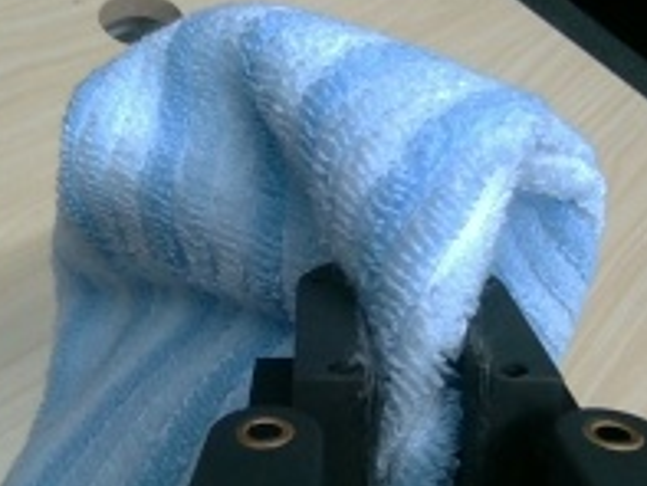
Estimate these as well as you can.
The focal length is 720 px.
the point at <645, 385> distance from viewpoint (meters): 0.36
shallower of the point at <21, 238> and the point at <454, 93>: point at <454, 93>
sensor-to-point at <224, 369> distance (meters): 0.12
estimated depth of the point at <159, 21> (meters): 0.43
